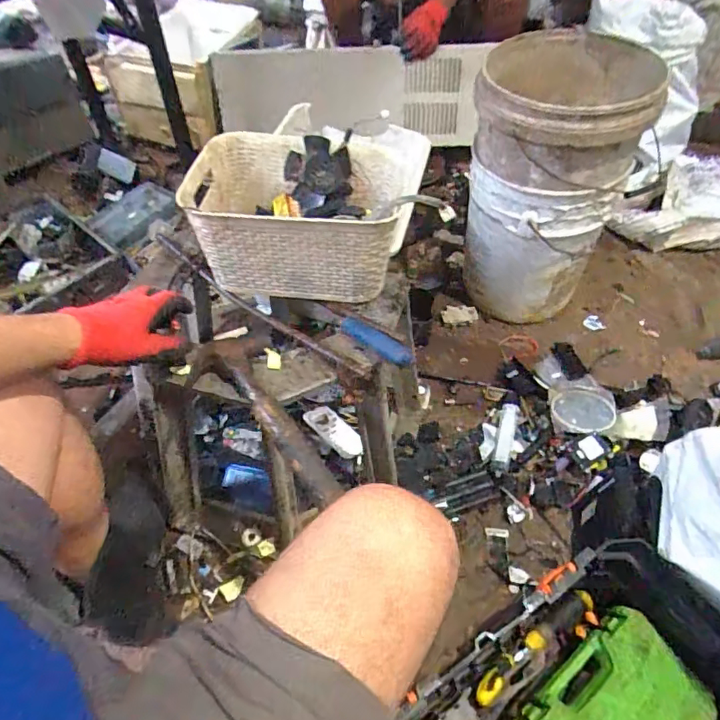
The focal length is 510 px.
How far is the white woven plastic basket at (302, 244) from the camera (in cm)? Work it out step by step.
Edge pixels: (175, 193), (415, 193)
Actual size ≈ 33.9 cm
Size in the image = 415 - 175 = 240 px
Distance = focal length × actual size / size in the image = 510 × 33.9 / 240 = 72.0 cm
